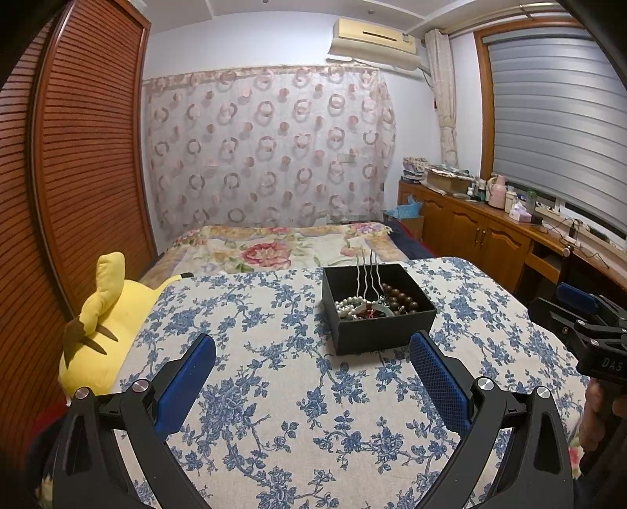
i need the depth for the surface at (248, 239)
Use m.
1.375 m
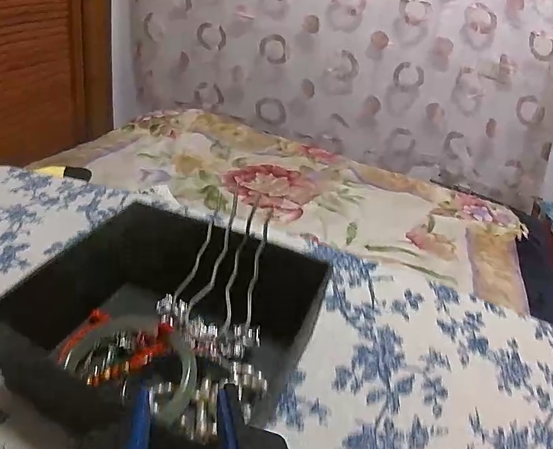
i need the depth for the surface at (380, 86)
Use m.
1.908 m
